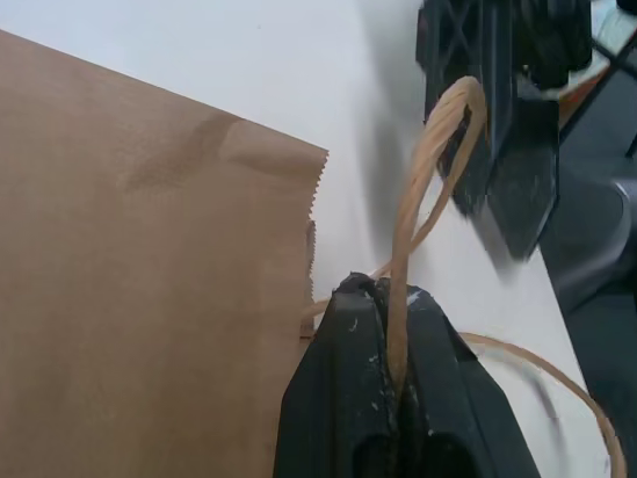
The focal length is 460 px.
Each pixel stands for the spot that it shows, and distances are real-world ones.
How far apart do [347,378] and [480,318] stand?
131 millimetres

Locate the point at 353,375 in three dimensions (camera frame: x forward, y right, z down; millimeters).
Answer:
(64, 5, 19)

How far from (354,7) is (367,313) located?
0.979 feet

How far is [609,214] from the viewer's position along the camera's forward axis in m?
0.370

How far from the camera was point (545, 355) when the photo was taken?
17.1 centimetres

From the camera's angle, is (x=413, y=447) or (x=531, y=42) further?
(x=531, y=42)

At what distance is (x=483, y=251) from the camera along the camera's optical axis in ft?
0.639

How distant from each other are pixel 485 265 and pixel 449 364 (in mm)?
137

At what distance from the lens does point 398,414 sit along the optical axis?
0.209 ft

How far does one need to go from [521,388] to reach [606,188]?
0.949 ft

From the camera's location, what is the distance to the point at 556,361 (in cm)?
17.0

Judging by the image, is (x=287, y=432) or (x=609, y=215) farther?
(x=609, y=215)

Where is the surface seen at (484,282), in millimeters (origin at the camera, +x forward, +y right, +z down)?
(187, 69, 18)

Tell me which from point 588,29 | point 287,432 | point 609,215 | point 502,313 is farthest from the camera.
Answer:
point 609,215

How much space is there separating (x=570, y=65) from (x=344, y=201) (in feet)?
0.316

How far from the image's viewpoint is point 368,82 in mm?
262

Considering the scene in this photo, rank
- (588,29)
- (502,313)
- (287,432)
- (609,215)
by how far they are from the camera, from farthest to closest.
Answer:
(609,215), (502,313), (588,29), (287,432)

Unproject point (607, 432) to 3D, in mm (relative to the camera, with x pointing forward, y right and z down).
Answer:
(156, 103, 69)

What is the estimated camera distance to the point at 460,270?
0.621 ft

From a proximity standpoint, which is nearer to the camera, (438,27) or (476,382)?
(476,382)

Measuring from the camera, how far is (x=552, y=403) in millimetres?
160

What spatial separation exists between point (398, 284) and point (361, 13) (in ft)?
0.946

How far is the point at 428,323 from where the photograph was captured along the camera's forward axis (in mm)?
71
